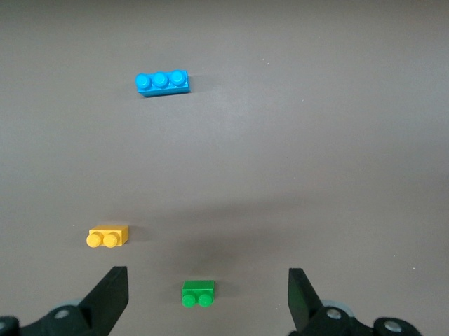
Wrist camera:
If the green brick near (198,294) tows the yellow block near (108,236) behind it, which way is the pair heading in the image, right or left? Return JSON. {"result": "right"}
Which way do you tap the green brick near (198,294), right or left in this view, to open the gap between it and the yellow block near (108,236)? Return JSON. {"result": "right"}
With scissors working down from the picture's top, which of the green brick near (198,294) or the yellow block near (108,236) do they reach first? Return JSON. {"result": "the yellow block"}
If the items were listed from top to bottom as they appear in the image, would the green brick near (198,294) come before the yellow block near (108,236)? Return JSON. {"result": "no"}
